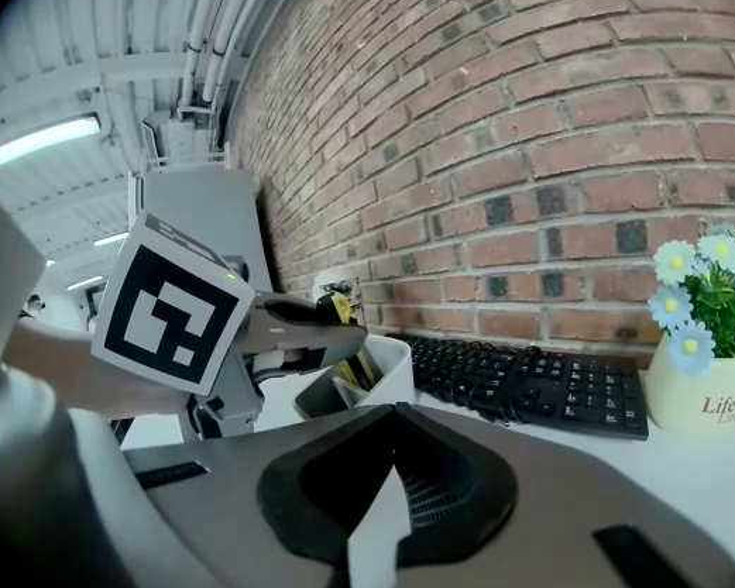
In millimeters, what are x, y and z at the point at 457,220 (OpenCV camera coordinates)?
(145, -121, 318)

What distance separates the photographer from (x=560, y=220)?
0.666 feet

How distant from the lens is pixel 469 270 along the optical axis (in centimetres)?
32.4

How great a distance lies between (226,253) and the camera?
828 mm

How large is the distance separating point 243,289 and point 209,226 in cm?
94.8

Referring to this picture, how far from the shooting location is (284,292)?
1051 millimetres

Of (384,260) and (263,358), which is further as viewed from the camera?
(384,260)

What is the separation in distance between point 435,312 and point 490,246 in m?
0.165

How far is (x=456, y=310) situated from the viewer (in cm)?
36.2

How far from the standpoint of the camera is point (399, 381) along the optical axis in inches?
7.79

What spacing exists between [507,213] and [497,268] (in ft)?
0.275

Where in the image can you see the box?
[383,367]

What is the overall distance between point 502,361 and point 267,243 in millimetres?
1162

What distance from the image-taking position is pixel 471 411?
0.198 metres

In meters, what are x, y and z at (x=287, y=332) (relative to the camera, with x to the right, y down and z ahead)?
(-0.055, 0.026, 0.143)

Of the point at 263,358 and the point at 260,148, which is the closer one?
the point at 263,358

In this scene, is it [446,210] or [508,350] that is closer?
[508,350]

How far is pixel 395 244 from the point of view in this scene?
0.434 m
